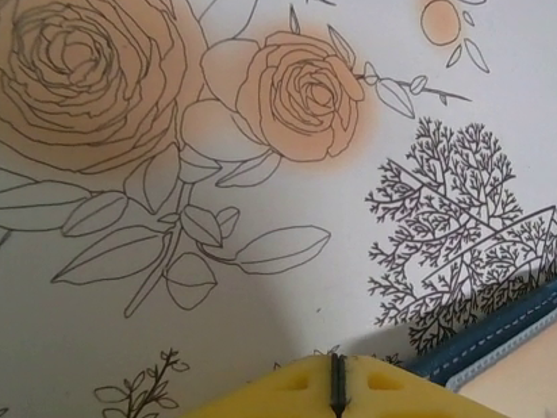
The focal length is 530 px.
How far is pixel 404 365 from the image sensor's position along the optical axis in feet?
0.38

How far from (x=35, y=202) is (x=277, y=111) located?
4.5 centimetres

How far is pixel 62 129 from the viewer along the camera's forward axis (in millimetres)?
87

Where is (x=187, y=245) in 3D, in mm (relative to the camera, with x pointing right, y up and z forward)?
(-16, -6, 95)

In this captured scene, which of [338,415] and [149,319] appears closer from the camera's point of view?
[338,415]

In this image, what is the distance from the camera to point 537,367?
0.12 metres

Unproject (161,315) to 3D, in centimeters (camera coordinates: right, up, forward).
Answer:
(-2.0, -1.8, 9.3)

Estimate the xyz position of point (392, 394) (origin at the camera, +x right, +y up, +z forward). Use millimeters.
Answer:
(16, -26, 75)

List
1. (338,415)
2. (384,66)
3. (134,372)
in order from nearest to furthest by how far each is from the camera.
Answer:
(338,415)
(134,372)
(384,66)

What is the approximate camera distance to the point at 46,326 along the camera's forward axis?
0.09 meters

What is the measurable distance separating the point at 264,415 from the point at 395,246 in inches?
2.14

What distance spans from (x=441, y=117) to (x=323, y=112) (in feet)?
0.10

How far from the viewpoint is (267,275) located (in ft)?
0.33

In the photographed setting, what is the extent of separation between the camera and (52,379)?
0.283 ft

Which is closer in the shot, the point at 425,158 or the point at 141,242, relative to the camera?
the point at 141,242

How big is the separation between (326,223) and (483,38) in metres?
0.07

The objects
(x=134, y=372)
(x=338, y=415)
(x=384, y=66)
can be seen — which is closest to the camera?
(x=338, y=415)

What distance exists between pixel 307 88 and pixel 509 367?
0.08 meters

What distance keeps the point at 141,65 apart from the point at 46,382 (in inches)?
2.10

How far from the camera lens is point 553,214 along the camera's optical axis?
0.14m

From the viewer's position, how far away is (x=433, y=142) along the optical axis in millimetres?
120

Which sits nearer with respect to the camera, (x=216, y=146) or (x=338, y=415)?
(x=338, y=415)

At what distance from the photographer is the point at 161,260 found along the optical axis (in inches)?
3.68
